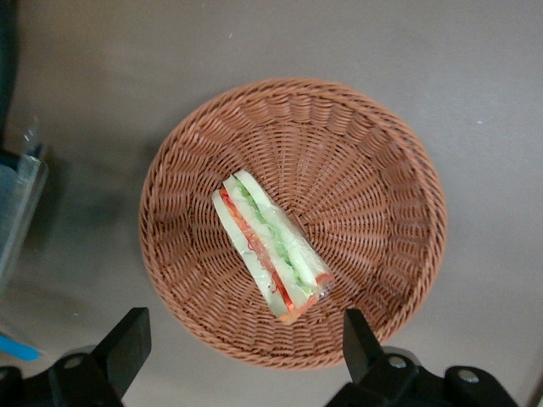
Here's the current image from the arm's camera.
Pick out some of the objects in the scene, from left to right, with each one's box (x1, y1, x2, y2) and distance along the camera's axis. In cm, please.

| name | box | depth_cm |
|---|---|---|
| clear plastic container | [0, 155, 48, 296] | 28.6 |
| brown wicker basket | [139, 79, 446, 369] | 33.9 |
| wrapped sandwich | [212, 170, 333, 324] | 25.8 |

